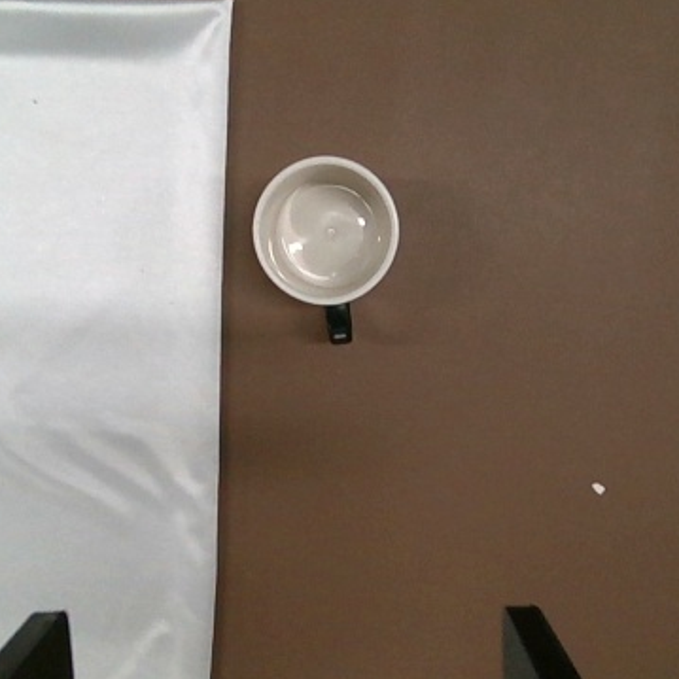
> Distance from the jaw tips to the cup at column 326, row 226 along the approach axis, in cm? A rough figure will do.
41 cm
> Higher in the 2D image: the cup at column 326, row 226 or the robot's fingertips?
the cup at column 326, row 226
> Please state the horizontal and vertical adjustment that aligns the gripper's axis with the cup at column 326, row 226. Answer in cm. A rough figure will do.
1 cm right and 11 cm up
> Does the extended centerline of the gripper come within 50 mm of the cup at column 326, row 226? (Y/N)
N
